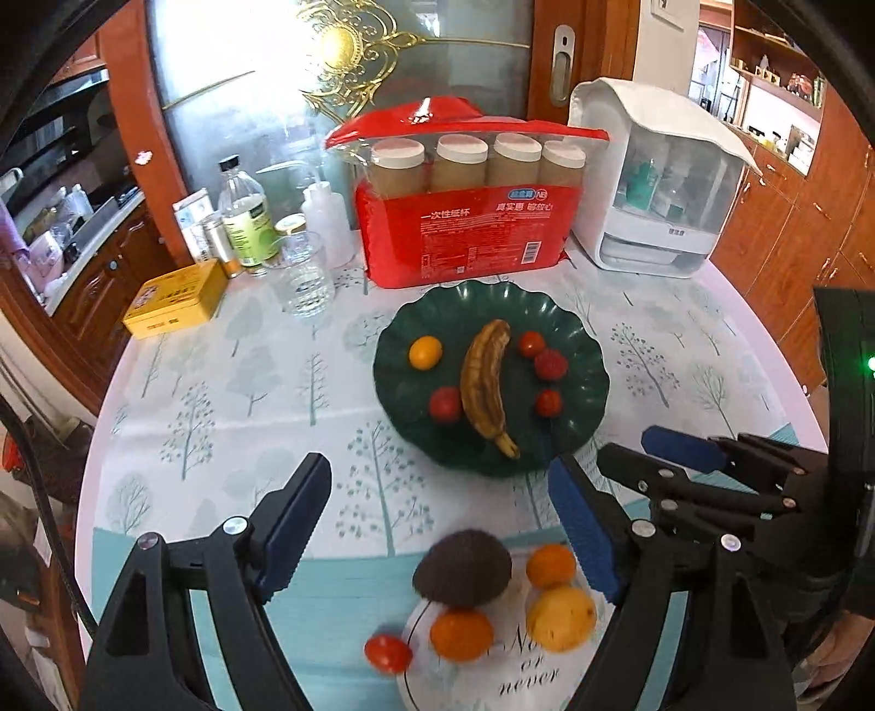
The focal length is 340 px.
When painting this scene from back to front, would the small orange at (460, 635) be painted before the red tomato at (551, 366)?
(1) yes
(2) no

2

Towing the small orange at (460, 635) and the red tomato at (551, 366) away from the lens together, is the red tomato at (551, 366) the trailing one?
(1) no
(2) yes

1

